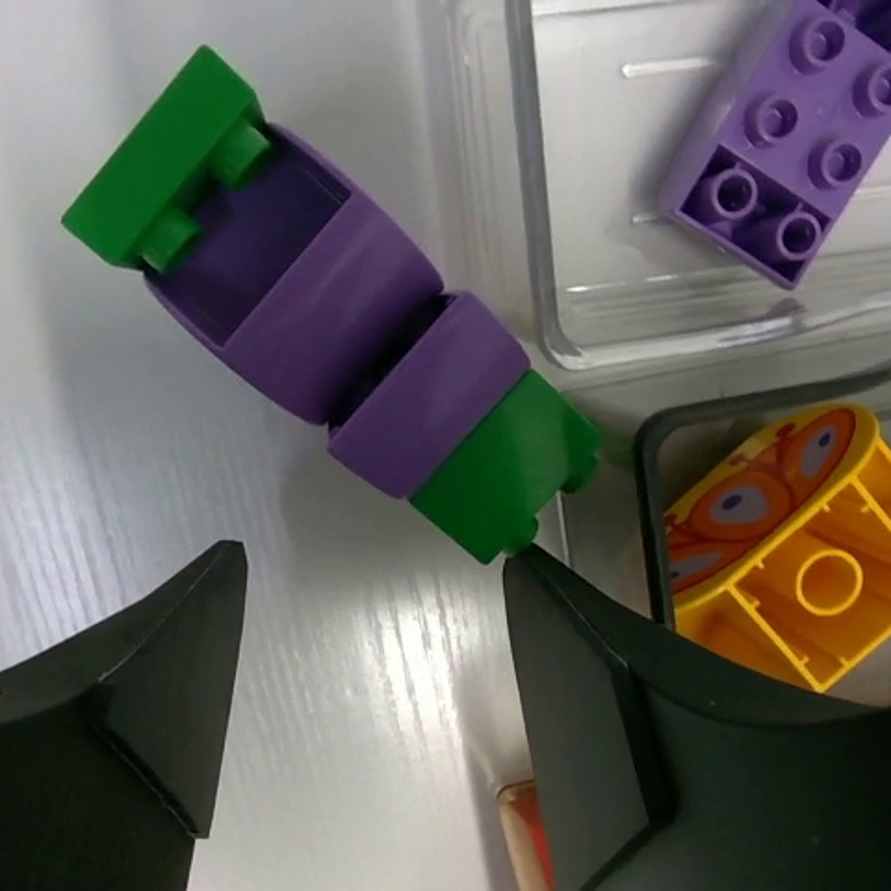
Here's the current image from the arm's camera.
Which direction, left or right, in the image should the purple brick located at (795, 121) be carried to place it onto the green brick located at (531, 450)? left
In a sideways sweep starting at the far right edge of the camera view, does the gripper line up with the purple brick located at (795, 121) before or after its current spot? before
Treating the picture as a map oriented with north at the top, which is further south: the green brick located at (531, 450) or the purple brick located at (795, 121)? the green brick
